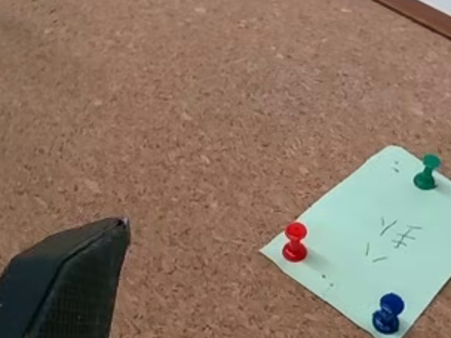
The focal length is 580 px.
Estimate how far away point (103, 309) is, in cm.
9.1
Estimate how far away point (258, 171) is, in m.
0.212
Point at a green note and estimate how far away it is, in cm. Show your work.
Location: (382, 237)
Edges: (331, 190), (446, 284)
Span in the image = sqrt((446 - 331)^2 + (284 - 190)^2) = 149 px
Actual span: about 5.0 cm
Distance from the camera = focal length * actual span / span in the image = 580 * 5.0 / 149 = 19.5 cm
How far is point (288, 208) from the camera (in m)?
0.201
